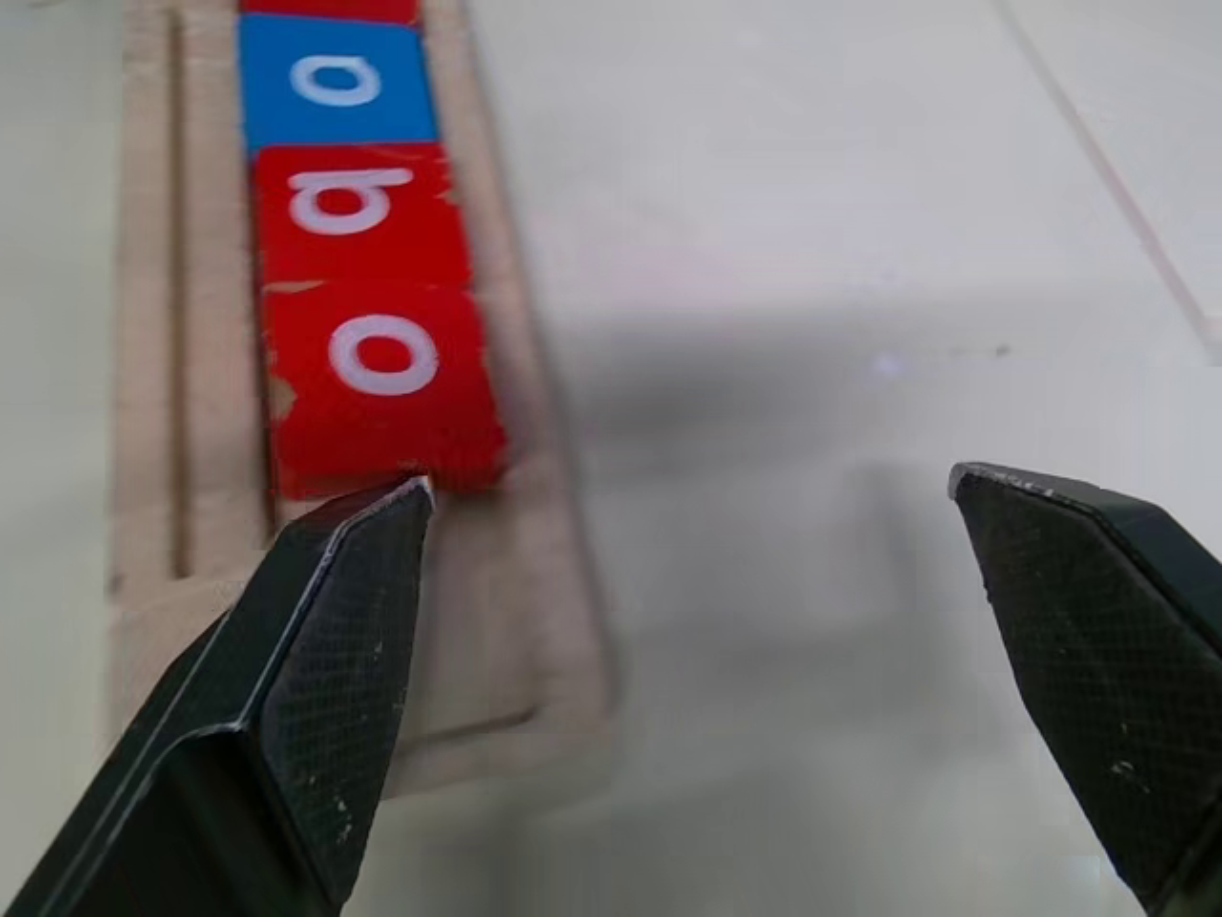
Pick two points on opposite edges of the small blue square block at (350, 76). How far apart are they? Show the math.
Real size ≈ 3.2 cm
Opposite edges: (243, 84), (424, 71)
Apparent size = √((424 − 243)² + (84 − 71)²) = 181 px
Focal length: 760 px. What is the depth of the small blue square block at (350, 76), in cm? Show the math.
Depth = focal length × real size / apparent size = 760 × 3.2 / 181 = 13.4 cm
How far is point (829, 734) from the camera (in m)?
0.109
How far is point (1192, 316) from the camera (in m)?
0.171
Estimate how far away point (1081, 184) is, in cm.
18.4
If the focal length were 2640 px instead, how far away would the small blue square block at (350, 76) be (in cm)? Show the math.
Depth = focal length × real size / apparent size = 2640 × 3.2 / 181 = 46.7 cm
